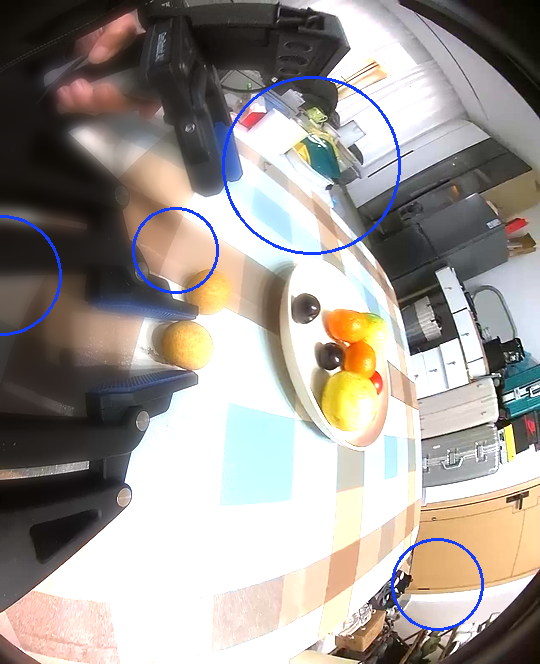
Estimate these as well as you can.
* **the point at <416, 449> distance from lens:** 40.5 centimetres.
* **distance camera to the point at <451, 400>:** 131.9 centimetres.
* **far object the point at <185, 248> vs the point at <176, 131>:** The point at <185, 248>.
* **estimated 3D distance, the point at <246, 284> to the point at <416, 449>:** 47.2 centimetres.
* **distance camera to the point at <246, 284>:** 20.3 centimetres.
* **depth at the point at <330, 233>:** 39.4 centimetres.
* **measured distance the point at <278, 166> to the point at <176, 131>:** 35.4 centimetres.
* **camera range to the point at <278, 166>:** 36.2 centimetres.
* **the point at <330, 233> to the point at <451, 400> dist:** 163.7 centimetres.
